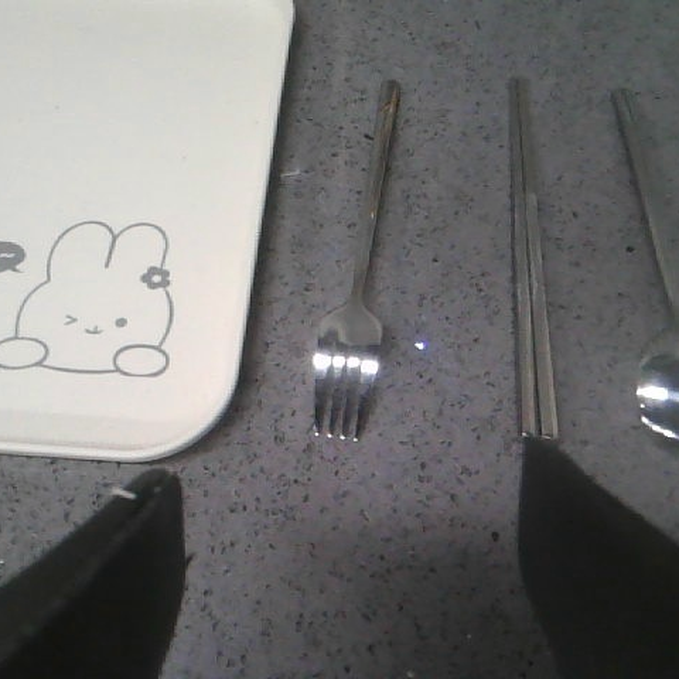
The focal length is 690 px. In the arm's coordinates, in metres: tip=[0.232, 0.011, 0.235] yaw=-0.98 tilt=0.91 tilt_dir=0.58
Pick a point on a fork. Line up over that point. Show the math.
Fork: at (344, 360)
Where the gripper would land: (356, 630)
Gap right in the image ≈ -0.003 m
Gap up in the image ≈ 0.095 m
Image right, in the arm's axes = (cos(yaw), sin(yaw)) = (cos(-0.98), sin(-0.98)) = (0.557, -0.830)
Image up, in the arm's axes = (-sin(yaw), cos(yaw)) = (0.830, 0.557)
Move = gap right · image right + gap up · image up = -0.003 · (0.557, -0.830) + 0.095 · (0.830, 0.557) = (0.077, 0.055) m
Goal = tip + move = (0.232, 0.011) + (0.077, 0.055) = (0.309, 0.066) m
Length of the move = √(0.077² + 0.055²) = 0.095 m
Lined up before the move (within 0.02 m)? 0.095 ≥ 0.02, so no
